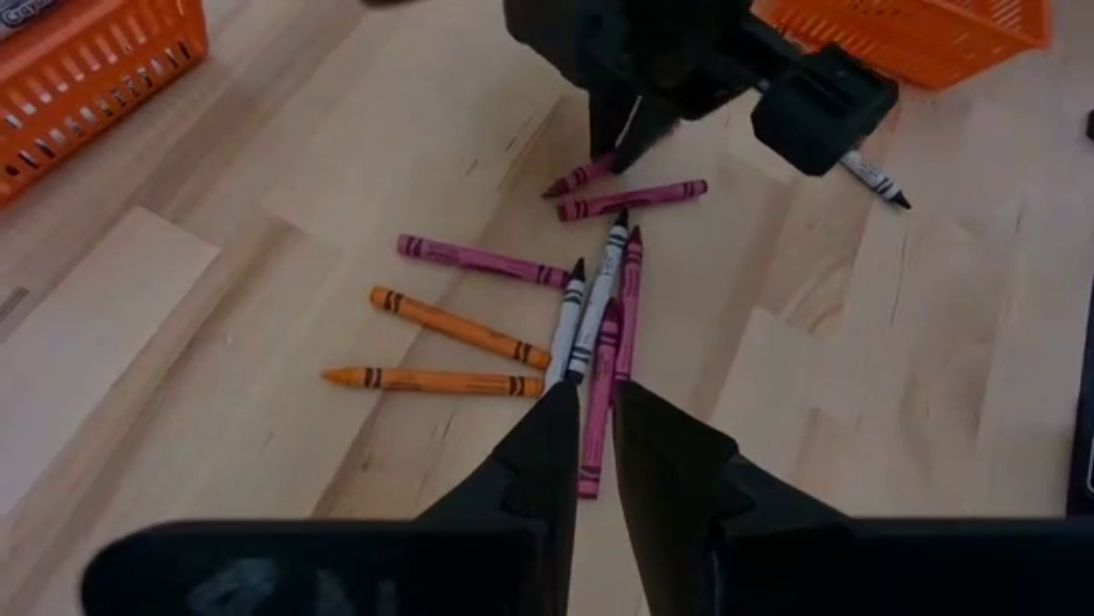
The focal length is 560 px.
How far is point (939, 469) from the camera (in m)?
0.279
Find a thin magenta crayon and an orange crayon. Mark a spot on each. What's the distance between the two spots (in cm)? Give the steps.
Thin magenta crayon: pixel (609, 325), depth ~ 26.1 cm
Orange crayon: pixel (416, 310), depth ~ 24.3 cm
Difference across the image ~ 8.7 cm
Depth difference = 26.1 - 24.3 = 1.8 cm
Total distance = sqrt(difference across the image**2 + depth difference**2) = sqrt(8.7**2 + 1.8**2) = 8.9 cm
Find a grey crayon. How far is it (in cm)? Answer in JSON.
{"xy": [621, 228], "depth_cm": 27.6}
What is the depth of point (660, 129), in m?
0.244
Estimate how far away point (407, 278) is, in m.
0.253
